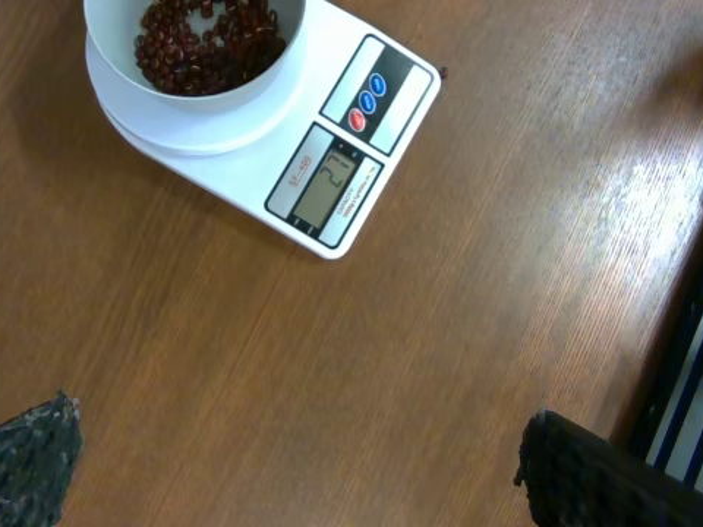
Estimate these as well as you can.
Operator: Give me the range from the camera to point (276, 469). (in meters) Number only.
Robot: 0.308
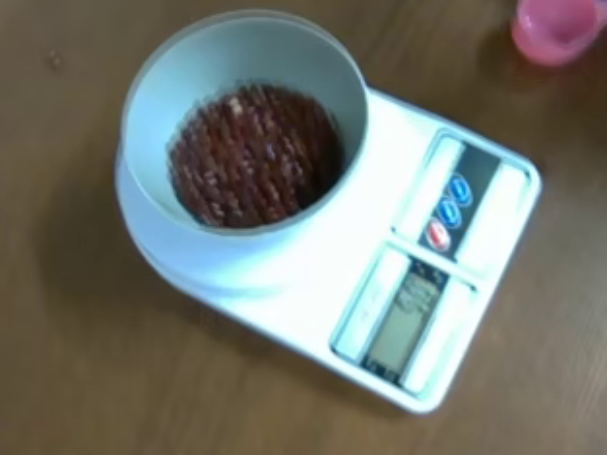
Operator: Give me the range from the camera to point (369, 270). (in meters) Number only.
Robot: 0.342
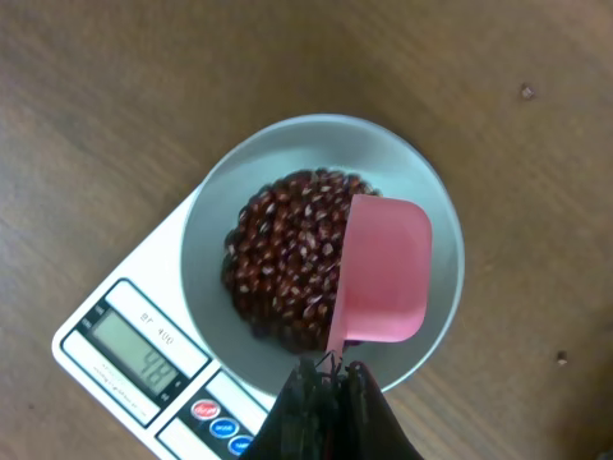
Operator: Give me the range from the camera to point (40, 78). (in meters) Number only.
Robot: 0.266
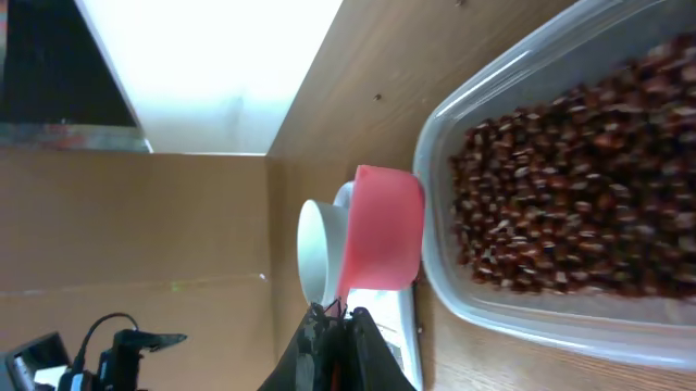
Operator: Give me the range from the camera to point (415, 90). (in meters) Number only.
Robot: 0.350
